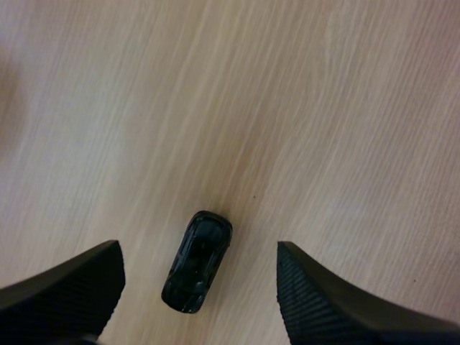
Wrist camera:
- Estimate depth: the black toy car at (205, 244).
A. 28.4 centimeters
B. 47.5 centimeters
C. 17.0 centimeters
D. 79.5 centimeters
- C. 17.0 centimeters
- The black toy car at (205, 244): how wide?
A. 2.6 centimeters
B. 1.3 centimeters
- A. 2.6 centimeters
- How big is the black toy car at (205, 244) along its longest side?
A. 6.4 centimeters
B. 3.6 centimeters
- A. 6.4 centimeters
